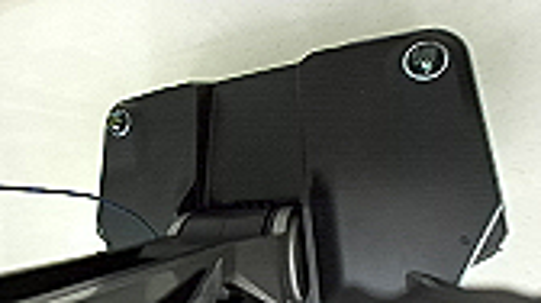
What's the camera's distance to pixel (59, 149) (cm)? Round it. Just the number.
100
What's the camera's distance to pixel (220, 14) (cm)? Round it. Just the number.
83
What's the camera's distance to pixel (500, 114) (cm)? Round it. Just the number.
58
